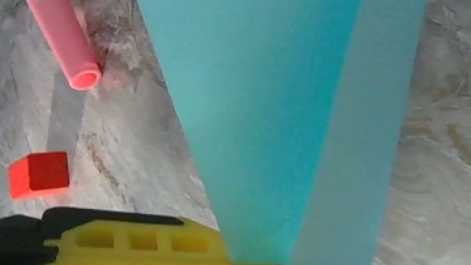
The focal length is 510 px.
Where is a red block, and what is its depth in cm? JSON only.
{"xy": [42, 172], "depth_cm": 39.8}
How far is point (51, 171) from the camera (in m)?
0.403
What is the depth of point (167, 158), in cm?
29.2
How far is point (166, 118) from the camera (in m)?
0.293
